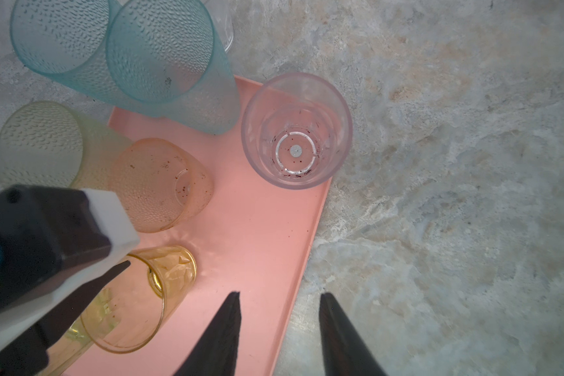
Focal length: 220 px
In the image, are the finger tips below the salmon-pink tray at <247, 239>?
Yes.
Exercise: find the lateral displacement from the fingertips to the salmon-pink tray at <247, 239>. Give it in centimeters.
Left: 3.4 centimeters.
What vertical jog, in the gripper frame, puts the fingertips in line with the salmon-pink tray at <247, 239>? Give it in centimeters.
Down: 8.3 centimeters.
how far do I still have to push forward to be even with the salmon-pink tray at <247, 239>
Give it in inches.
5.3 inches.
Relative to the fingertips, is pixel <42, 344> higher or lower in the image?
Lower.
